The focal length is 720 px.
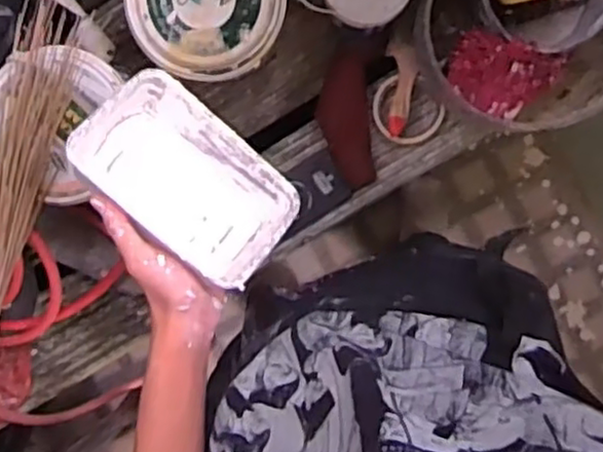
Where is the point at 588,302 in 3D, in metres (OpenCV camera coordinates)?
(0.610, 0.163, 1.579)

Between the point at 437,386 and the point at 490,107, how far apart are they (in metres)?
0.53

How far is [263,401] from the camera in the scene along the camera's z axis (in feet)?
1.67

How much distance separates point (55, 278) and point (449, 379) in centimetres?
66.2

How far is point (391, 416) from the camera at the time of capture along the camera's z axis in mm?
384

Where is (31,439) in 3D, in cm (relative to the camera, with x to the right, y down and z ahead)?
(-54.9, 43.4, 144.7)

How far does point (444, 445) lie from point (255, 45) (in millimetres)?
578

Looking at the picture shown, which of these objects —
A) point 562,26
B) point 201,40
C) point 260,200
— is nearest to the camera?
point 260,200

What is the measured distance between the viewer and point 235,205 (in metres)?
0.62

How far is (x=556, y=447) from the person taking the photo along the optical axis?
1.131 feet

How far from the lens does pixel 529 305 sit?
0.60 m

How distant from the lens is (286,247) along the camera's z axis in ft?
3.45

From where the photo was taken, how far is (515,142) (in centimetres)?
156.4

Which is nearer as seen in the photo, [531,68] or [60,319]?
[531,68]

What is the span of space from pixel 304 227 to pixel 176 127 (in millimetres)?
430

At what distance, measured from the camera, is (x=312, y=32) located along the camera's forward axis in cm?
102.0

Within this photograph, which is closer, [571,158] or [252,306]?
[252,306]

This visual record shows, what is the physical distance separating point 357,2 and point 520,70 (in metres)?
0.21

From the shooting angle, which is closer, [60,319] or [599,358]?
[60,319]

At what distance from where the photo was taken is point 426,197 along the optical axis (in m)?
1.53

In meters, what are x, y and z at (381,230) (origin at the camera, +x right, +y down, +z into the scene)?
(0.172, 0.010, 1.575)

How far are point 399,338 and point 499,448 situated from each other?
131mm

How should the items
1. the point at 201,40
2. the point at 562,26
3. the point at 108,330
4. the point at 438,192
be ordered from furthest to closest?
the point at 438,192 > the point at 108,330 > the point at 562,26 > the point at 201,40
